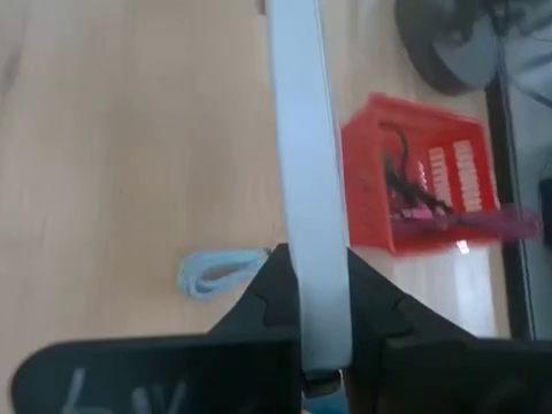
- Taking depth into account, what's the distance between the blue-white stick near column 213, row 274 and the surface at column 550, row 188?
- I'd say 118.2 inches.
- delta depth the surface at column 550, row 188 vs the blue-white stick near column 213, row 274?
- About 90.9 inches.
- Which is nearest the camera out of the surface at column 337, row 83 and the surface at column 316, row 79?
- The surface at column 316, row 79, it seems.
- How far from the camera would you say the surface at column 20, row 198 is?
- Its depth is about 7.1 inches.
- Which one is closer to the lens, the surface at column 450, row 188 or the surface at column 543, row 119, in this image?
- The surface at column 450, row 188 is nearer the lens.
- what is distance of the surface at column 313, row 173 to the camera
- About 3.2 inches.
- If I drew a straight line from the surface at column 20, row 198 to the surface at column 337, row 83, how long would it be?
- Close to 9.7 inches.
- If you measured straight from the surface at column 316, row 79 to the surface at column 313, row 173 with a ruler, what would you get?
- Somewhere around 0.8 inches.
